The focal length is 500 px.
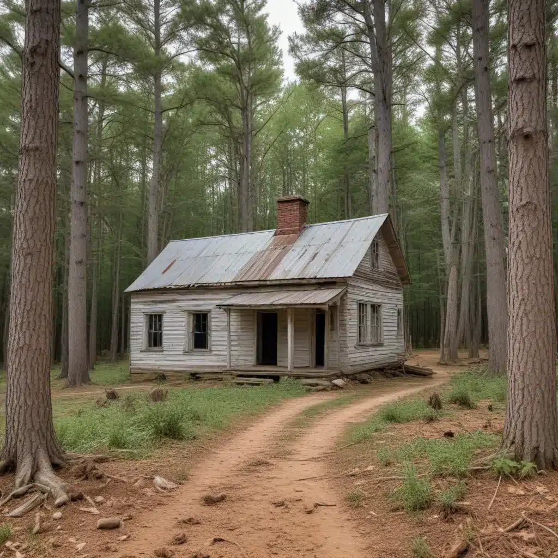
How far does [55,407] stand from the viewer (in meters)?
12.4

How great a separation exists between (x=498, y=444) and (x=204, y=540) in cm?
358

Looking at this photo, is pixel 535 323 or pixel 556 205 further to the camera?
pixel 556 205

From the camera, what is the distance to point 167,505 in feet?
16.8

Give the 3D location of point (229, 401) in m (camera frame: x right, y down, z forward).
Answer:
(-1.18, 2.91, 11.93)

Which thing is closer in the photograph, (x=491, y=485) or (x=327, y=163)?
(x=491, y=485)

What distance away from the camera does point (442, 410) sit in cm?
898

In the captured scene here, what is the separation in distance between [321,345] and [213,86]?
44.3 ft

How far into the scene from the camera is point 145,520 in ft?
15.6

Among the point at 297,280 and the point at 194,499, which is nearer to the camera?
the point at 194,499

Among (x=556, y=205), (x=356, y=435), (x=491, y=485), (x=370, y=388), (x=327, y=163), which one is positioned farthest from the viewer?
(x=327, y=163)

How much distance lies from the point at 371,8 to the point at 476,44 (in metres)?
7.59

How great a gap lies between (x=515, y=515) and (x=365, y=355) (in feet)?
45.9

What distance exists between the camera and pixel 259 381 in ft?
52.7

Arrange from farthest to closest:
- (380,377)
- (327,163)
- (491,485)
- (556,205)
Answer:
(327,163) > (556,205) > (380,377) > (491,485)

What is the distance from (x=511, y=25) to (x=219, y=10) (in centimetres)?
1963

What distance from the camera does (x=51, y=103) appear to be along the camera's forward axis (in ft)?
19.9

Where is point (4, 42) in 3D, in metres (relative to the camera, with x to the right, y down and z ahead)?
(-9.32, -8.03, 17.09)

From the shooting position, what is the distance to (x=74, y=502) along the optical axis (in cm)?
496

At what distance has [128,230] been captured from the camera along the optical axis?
35438mm

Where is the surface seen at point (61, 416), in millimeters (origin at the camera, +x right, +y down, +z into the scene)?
(-4443, 2815, 10312)

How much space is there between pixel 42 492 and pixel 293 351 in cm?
1183

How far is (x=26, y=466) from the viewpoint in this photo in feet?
17.6
